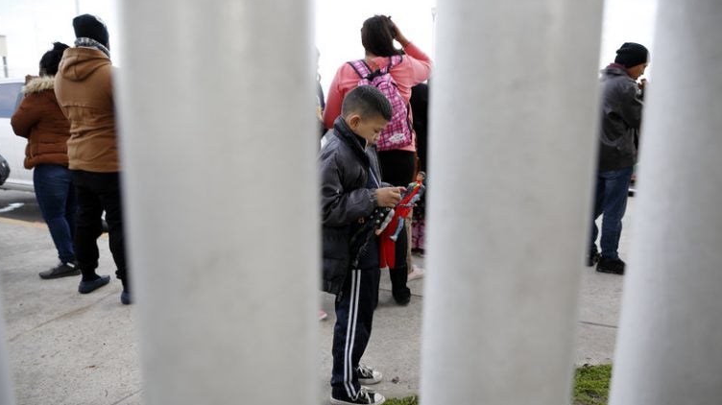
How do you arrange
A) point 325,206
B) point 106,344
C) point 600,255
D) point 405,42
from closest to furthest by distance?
point 325,206 → point 106,344 → point 405,42 → point 600,255

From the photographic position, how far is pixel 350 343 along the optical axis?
2827 millimetres

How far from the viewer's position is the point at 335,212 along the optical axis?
2670 mm

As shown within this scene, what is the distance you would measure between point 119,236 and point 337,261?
205 cm

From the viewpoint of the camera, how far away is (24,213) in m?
7.79

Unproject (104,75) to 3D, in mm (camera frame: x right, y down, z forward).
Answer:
(-1687, -836, 3814)

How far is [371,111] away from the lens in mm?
2755

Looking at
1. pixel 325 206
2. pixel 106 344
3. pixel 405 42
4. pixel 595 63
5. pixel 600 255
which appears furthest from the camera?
pixel 600 255

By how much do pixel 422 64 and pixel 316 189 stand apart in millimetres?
3472

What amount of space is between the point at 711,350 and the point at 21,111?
15.5 feet

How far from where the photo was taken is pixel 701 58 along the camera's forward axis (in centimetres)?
145

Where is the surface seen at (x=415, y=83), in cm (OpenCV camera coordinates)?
(40, -88, 425)

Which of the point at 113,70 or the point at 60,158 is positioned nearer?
the point at 113,70

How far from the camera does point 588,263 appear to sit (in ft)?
17.7

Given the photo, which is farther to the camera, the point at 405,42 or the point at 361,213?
the point at 405,42

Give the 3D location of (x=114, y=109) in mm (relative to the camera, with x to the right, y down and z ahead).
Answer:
(-1661, -625, 3917)

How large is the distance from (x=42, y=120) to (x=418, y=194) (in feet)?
10.6

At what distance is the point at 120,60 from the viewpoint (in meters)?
0.90

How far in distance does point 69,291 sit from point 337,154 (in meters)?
2.93

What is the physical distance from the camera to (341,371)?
9.54ft

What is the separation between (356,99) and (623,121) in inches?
125

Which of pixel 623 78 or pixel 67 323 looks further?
pixel 623 78

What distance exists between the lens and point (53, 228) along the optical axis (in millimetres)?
4871
